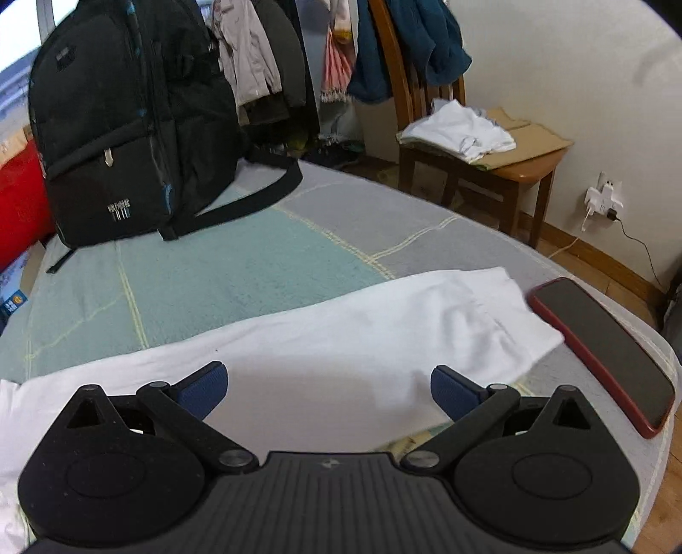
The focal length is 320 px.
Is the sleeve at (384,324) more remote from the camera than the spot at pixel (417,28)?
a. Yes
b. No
b
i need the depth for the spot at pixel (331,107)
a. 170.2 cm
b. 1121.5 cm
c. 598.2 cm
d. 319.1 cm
a
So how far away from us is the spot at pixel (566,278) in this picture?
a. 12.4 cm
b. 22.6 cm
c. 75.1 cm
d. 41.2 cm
b
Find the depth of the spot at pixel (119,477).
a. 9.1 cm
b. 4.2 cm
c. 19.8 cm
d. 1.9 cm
b
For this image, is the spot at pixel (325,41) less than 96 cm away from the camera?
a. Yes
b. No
b
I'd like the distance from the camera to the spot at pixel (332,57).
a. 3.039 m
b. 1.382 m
b
